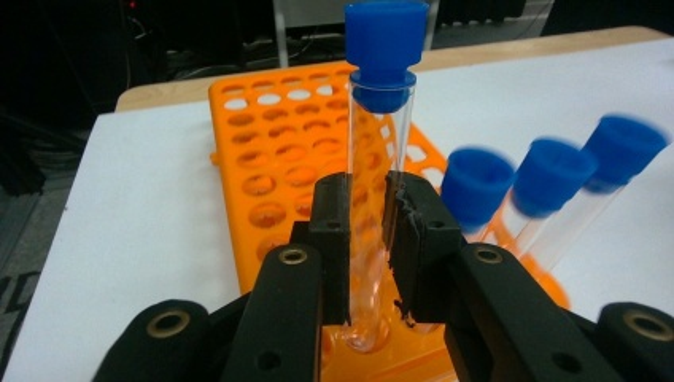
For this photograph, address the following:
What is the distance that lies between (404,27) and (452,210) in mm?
39

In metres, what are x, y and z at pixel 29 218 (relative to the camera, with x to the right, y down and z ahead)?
(-0.962, 0.085, 1.069)

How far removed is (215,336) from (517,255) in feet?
0.30

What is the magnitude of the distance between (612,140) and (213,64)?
1920 millimetres

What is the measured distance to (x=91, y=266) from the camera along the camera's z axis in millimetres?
203

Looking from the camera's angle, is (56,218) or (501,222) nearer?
(501,222)

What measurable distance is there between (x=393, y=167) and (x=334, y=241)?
0.02 metres

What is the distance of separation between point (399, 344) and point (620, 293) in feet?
0.50

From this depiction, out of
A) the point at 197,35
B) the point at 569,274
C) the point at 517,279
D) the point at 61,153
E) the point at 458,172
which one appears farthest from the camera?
the point at 197,35

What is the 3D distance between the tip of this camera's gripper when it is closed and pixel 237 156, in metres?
0.11

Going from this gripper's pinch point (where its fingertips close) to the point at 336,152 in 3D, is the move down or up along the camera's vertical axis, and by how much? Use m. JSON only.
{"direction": "up", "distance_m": 0.031}

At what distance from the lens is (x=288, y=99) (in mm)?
251

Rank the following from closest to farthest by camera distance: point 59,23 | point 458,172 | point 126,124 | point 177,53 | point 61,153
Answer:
point 458,172 < point 126,124 < point 59,23 < point 61,153 < point 177,53

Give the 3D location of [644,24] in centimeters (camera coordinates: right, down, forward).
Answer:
(93.2, -50.6, 104.2)

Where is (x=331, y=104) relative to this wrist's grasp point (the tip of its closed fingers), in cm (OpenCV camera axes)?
(-1.4, -7.1, 13.6)

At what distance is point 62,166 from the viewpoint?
1235 millimetres

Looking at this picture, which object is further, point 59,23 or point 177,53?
point 177,53

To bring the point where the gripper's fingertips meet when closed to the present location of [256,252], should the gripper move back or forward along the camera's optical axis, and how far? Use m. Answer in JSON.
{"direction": "forward", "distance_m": 0.038}

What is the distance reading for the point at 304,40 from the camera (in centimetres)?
202.5

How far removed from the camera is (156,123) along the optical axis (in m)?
0.31

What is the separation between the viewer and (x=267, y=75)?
0.28 m

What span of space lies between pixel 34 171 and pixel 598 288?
1492 millimetres

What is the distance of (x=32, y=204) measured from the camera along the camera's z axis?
3.644ft

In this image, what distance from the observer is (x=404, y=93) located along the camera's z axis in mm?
65

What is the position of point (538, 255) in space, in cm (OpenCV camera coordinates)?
(7.6, 2.4, 13.0)

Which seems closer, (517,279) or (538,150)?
(517,279)

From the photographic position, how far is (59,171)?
1216mm
